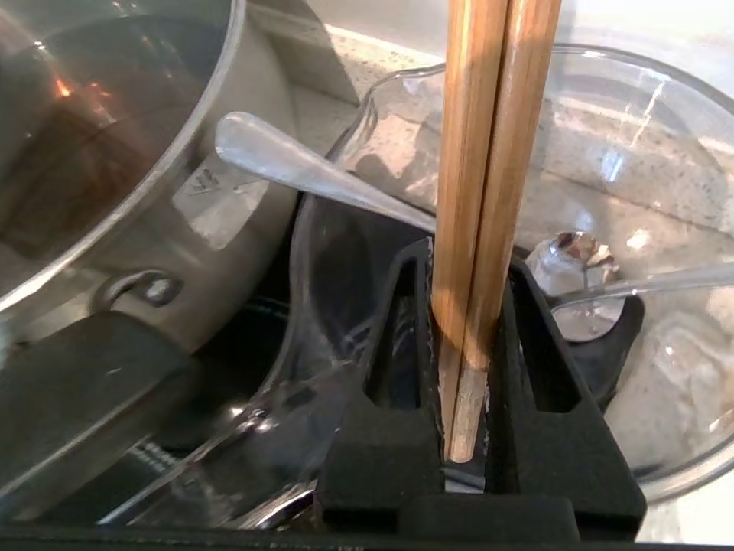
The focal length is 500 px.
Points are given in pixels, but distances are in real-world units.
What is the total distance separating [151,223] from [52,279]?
3.6 centimetres

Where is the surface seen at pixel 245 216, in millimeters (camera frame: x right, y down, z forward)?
(-53, -26, 225)

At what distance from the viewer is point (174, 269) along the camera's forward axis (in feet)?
0.666

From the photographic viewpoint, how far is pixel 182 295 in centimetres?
21.0

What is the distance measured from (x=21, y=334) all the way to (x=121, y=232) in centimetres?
4.6

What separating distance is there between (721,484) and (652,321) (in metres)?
0.072

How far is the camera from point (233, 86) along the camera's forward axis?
19.1 centimetres

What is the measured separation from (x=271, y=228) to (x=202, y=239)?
0.044 m

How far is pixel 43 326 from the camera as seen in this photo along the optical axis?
0.173 m

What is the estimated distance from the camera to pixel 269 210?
239 millimetres

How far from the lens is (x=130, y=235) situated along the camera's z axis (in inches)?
7.01

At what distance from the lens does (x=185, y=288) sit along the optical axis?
0.211 m

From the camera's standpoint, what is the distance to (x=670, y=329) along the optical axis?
0.227 meters

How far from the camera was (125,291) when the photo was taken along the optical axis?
0.614ft

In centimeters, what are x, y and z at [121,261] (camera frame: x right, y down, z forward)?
(-8.5, -0.5, 18.1)

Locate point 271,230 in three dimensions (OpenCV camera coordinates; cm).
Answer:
(-4.6, -2.2, 24.7)
